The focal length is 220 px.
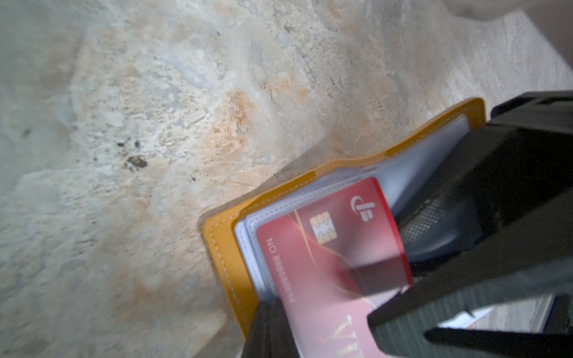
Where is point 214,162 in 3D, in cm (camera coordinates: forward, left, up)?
(8.9, 3.0, 0.6)

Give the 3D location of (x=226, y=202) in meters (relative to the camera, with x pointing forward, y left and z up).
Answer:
(0.091, 0.026, -0.010)

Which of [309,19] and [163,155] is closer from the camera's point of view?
[163,155]

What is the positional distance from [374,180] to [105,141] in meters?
0.099

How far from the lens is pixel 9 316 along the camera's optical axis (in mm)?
57

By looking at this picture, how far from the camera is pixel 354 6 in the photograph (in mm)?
134

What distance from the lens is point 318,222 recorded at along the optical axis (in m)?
0.089

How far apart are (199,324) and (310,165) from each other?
0.267 ft

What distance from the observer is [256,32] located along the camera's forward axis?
0.333 feet

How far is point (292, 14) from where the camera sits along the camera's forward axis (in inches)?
4.40

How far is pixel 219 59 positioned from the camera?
0.303 ft

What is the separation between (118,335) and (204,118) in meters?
0.079

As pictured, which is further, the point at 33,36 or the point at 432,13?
the point at 432,13

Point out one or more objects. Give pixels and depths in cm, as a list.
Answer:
- red credit card [324,249]: 8.8 cm

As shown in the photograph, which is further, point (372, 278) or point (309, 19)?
point (309, 19)

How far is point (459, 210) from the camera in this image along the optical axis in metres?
0.094

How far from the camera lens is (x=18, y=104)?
0.197ft
